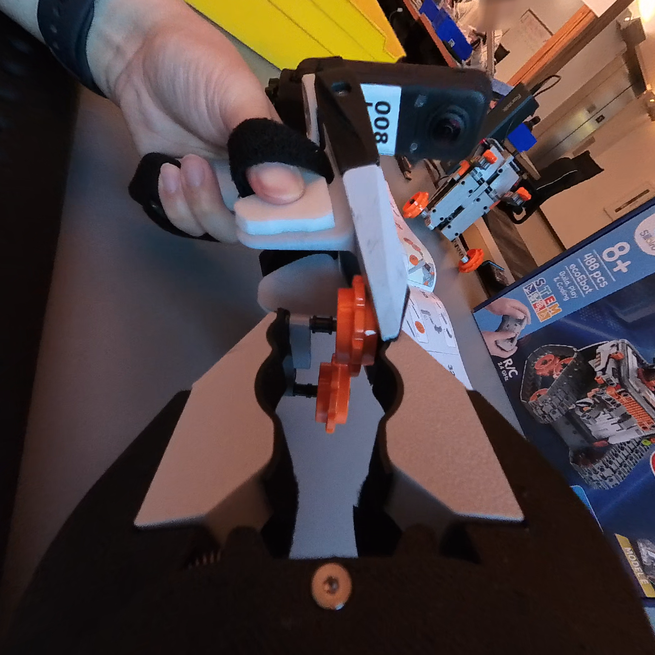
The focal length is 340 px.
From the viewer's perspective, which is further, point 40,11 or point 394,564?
point 40,11

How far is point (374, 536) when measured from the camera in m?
0.18

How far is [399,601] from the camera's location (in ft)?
0.15

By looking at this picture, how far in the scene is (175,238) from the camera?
0.21 metres

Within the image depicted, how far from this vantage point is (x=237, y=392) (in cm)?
9.2

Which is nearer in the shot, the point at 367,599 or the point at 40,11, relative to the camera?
the point at 367,599

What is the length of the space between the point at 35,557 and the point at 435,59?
3076 mm

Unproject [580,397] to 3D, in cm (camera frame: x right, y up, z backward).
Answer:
(25.3, -7.1, -33.0)

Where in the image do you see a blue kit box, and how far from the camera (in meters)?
(635, 381), 0.300 meters

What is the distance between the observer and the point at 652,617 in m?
0.34

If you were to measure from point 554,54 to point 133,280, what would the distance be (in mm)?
3847

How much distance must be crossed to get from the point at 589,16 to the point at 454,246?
347.9 cm

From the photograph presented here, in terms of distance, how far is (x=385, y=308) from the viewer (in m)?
0.12

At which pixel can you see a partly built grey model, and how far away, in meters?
[472, 196], 0.463 meters

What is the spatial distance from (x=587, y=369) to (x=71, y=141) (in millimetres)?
440

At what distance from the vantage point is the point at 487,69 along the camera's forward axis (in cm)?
215.1

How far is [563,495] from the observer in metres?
0.06

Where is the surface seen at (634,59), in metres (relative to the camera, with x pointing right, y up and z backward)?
(4.332, 3.746, -4.959)

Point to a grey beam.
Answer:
[300,348]

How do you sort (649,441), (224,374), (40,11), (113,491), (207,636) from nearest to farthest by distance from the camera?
(207,636) < (113,491) < (224,374) < (40,11) < (649,441)
